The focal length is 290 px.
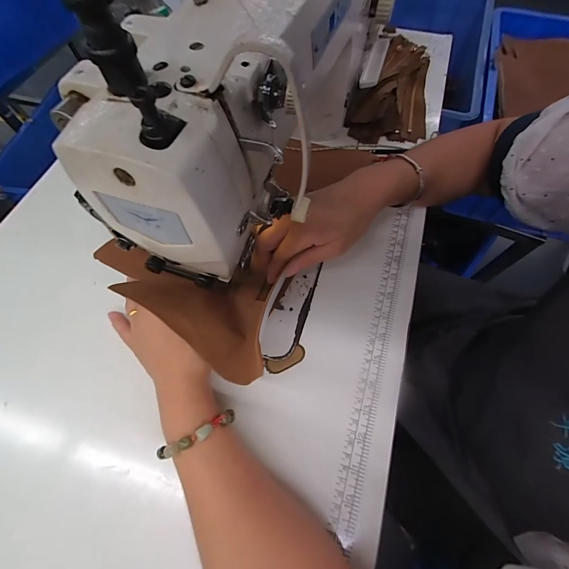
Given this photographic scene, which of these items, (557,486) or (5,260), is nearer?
(557,486)

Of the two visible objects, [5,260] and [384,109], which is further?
[384,109]

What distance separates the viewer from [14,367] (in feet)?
1.179

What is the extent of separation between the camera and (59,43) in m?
1.062

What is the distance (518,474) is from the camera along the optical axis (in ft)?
0.762

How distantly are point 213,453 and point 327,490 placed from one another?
4.49 inches

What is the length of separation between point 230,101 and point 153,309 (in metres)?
0.174

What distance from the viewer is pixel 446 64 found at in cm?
50.8

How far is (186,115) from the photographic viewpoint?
13.4cm

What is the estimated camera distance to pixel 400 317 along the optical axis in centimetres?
31.9

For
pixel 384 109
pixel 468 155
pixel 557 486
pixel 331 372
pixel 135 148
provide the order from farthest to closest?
1. pixel 384 109
2. pixel 468 155
3. pixel 331 372
4. pixel 557 486
5. pixel 135 148

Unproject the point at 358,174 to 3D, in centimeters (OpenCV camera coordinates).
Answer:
(8.1, -11.9, 31.3)

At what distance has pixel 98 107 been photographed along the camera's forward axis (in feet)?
0.445

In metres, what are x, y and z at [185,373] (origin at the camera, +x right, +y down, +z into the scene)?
(-0.084, 0.075, 0.242)

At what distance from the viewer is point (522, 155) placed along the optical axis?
300mm

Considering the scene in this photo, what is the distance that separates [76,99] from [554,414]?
0.386m

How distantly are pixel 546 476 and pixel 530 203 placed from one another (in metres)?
0.267

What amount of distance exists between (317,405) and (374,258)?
18.2 centimetres

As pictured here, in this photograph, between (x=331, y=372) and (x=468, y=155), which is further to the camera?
(x=468, y=155)

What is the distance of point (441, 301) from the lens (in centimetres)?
52.0

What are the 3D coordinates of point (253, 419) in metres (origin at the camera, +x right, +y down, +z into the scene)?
(-0.030, 0.130, 0.278)

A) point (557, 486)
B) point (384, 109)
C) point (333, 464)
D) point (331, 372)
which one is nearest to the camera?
point (557, 486)

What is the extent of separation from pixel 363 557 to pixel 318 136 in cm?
48.0
